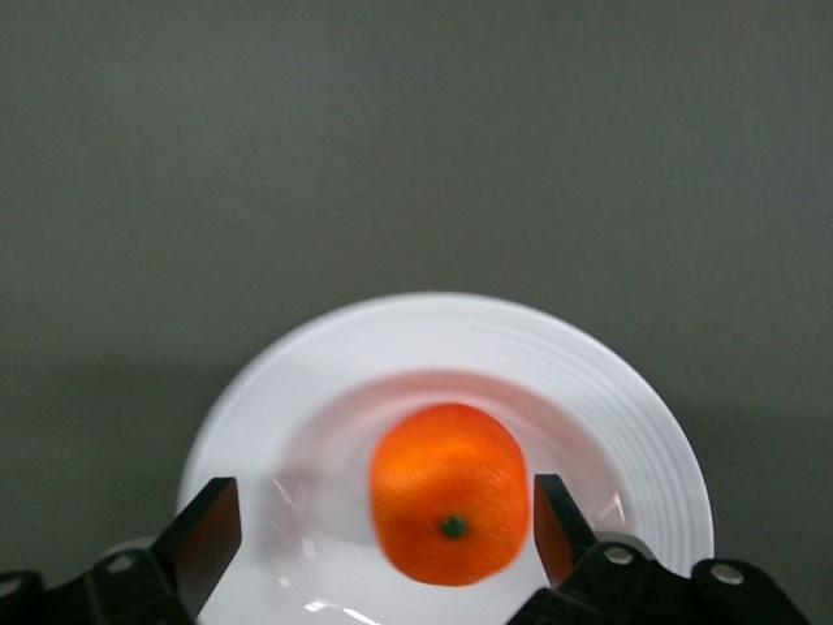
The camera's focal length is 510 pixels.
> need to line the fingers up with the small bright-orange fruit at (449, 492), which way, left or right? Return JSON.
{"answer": "right"}
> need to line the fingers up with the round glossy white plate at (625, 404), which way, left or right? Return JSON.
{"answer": "right"}
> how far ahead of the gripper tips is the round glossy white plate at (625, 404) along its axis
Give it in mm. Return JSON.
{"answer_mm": 37}
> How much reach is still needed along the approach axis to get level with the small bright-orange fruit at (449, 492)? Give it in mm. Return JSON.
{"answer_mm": 12}
